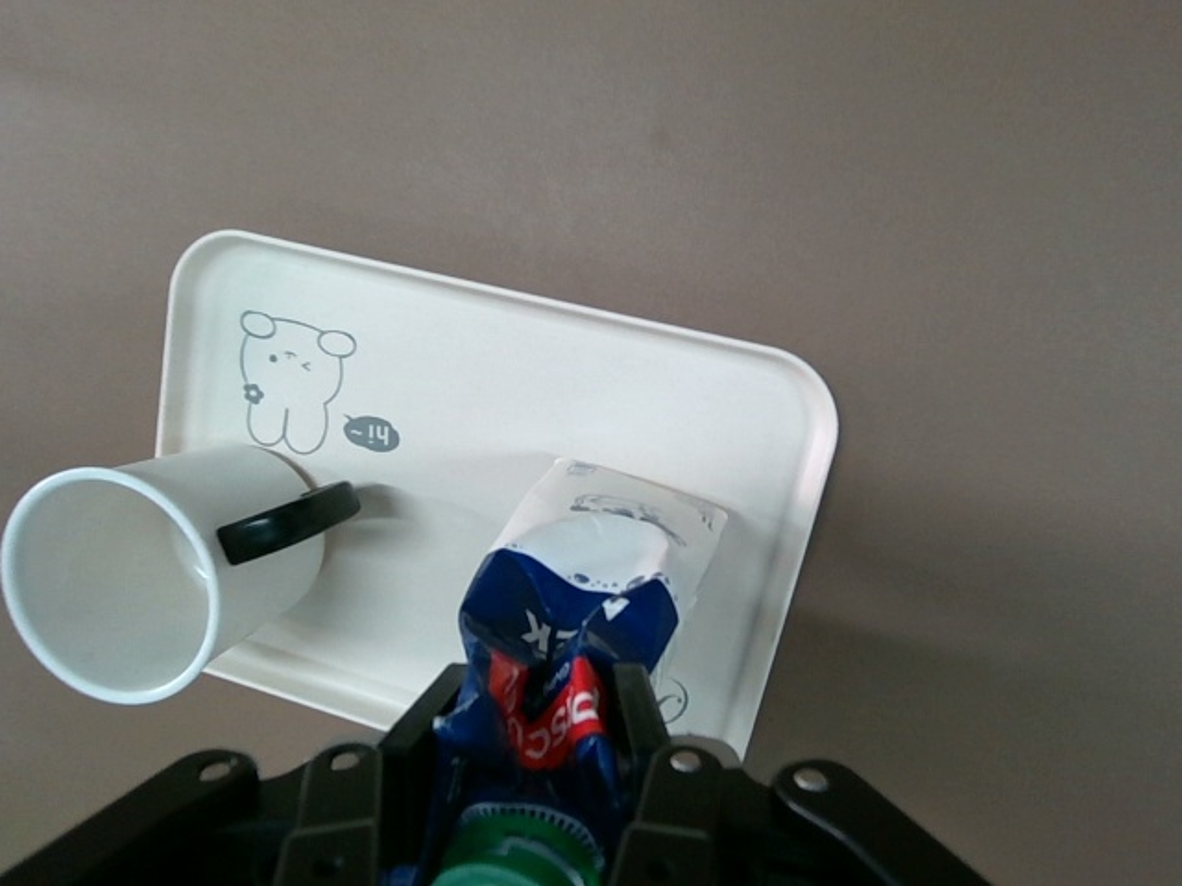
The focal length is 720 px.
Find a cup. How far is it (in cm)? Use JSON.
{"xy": [150, 563], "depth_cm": 33.4}
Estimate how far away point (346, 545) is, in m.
0.35
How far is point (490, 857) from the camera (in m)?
0.12
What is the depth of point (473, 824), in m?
0.12
